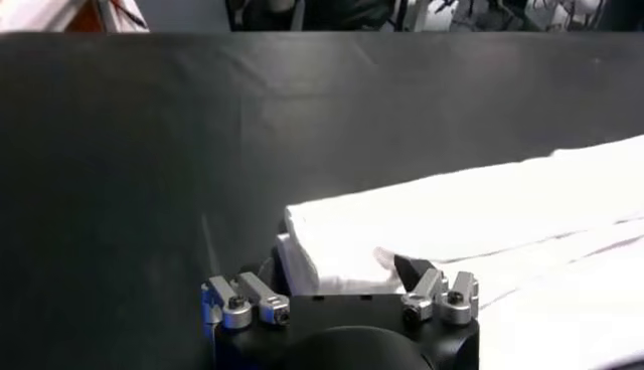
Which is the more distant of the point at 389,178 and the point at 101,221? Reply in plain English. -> Of the point at 389,178 and the point at 101,221, the camera is farther from the point at 389,178.
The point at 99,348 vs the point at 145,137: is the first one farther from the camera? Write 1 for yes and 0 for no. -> 0
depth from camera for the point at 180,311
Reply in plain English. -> From the lens, the point at 180,311 is about 23.1 cm away.
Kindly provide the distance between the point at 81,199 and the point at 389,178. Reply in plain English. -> The estimated distance from the point at 389,178 to the point at 81,199 is 28.2 cm.
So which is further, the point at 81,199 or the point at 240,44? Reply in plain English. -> Between the point at 81,199 and the point at 240,44, the greater distance from the camera belongs to the point at 240,44.
